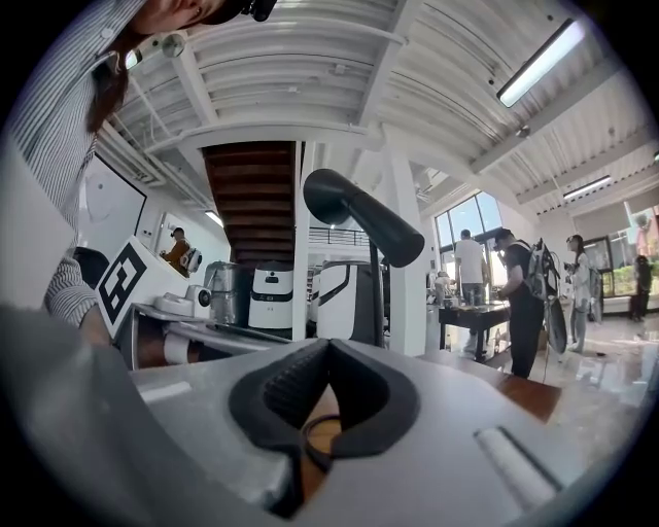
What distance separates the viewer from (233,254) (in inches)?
110.97

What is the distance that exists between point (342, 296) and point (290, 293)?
0.717 m

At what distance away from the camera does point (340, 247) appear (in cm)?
705.6

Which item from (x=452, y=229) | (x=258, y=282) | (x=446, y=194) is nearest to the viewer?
(x=258, y=282)

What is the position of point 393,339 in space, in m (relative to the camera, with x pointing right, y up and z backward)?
(0.549, -0.679, -1.229)

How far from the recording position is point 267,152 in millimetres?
1646

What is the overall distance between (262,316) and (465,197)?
8.683m

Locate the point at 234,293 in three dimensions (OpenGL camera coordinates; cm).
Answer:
(-132.3, -43.9, -190.7)

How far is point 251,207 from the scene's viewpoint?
219.7 centimetres

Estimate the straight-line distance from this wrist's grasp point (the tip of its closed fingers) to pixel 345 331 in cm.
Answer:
152.1

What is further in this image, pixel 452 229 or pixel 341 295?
pixel 452 229

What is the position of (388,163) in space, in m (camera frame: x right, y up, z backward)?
(0.599, 1.028, -1.410)

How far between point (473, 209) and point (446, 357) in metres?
7.843

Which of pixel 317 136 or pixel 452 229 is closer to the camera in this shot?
pixel 317 136

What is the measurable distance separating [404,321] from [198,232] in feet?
14.579

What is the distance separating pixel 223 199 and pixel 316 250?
191.42 inches

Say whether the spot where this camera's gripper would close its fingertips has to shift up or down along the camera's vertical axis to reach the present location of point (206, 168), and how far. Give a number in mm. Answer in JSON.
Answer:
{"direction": "up", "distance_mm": 1328}

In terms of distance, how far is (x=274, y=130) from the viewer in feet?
4.346

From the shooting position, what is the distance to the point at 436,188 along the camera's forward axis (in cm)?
610.0

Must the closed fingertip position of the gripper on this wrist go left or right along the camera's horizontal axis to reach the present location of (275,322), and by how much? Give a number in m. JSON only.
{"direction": "left", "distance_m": 0.665}

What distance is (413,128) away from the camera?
1.463 metres

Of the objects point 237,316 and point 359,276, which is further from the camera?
point 237,316

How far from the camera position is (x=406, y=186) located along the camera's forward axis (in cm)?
132.3

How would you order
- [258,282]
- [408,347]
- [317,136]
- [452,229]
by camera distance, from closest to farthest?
[408,347] → [317,136] → [258,282] → [452,229]

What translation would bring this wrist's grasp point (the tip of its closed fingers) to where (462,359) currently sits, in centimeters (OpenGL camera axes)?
(64.0, -41.9, -43.3)

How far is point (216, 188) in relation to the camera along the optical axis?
1.902 m

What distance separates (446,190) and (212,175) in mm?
8003
